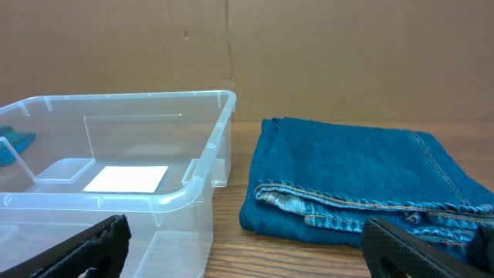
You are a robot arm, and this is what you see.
The lateral offset of the container near (151,130) from the gripper fingertips is seventeen centimetres to the left.
Relative to the end effector, the cloth near (338,174) falls on the right.
The fingertips would draw level with the cloth near (338,174) after a forward move of twenty-two centimetres.
